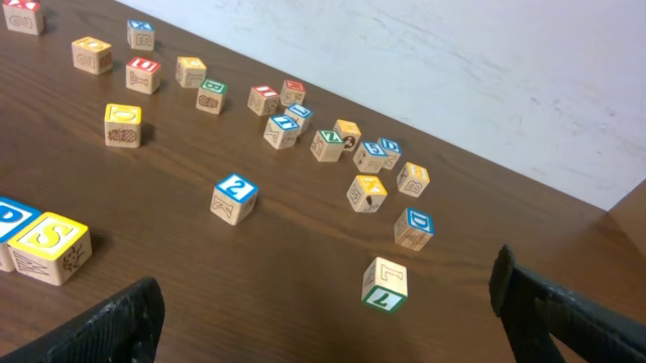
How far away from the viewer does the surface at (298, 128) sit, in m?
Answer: 0.409 m
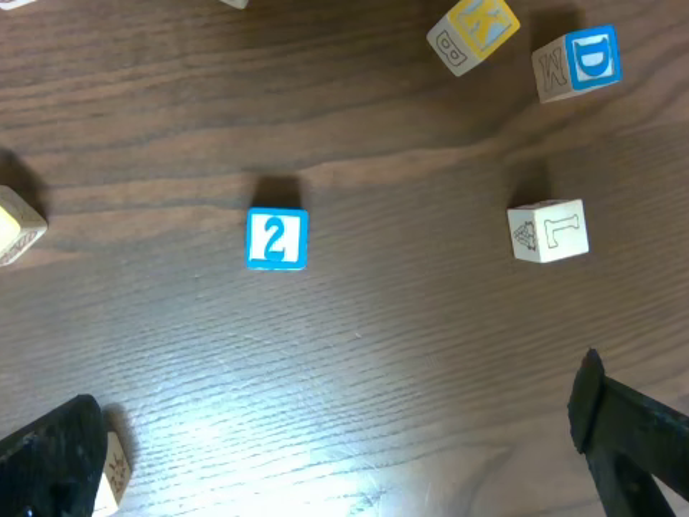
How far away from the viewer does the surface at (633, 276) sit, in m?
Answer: 0.305 m
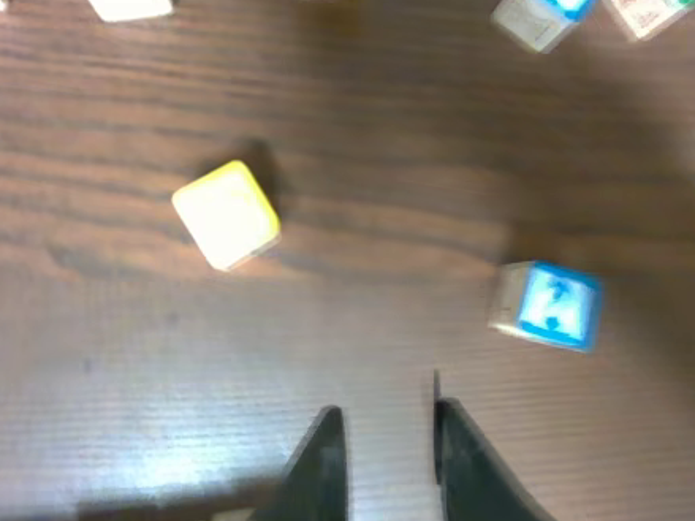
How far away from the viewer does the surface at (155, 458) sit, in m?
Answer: 0.214 m
